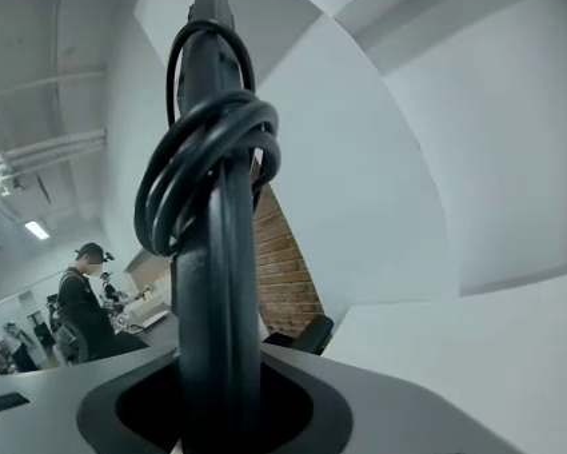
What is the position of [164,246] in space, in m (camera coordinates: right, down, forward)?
(-0.047, 0.008, 0.071)

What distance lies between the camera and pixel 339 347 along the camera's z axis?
0.45 m

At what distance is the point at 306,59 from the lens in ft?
1.46

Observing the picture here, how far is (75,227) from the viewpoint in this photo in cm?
326.2

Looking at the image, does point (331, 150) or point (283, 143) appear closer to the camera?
point (331, 150)

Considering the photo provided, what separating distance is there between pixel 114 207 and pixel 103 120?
1350 millimetres

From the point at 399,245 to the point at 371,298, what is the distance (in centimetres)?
17.8

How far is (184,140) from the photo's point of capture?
0.07 meters

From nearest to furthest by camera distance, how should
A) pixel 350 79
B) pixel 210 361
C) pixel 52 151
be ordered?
pixel 210 361 → pixel 350 79 → pixel 52 151

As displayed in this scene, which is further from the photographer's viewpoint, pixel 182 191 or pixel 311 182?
pixel 311 182

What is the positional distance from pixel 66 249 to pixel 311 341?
586.2cm

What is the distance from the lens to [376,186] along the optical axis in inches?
18.87

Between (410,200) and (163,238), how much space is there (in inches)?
20.04

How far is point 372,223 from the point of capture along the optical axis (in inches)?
20.21

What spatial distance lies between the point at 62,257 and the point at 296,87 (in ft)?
18.89

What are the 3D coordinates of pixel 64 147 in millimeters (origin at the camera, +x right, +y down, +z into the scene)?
(-2299, -959, 1307)

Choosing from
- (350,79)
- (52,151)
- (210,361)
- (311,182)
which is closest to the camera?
(210,361)

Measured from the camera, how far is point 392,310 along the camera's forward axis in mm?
497

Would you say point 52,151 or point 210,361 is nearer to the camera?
point 210,361

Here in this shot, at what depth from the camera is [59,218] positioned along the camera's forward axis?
259.1 centimetres

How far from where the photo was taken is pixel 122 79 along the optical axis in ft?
3.45

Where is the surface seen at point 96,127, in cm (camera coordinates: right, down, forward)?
(-217.5, -130.4, 165.2)

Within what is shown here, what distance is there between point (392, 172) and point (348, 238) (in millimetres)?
201
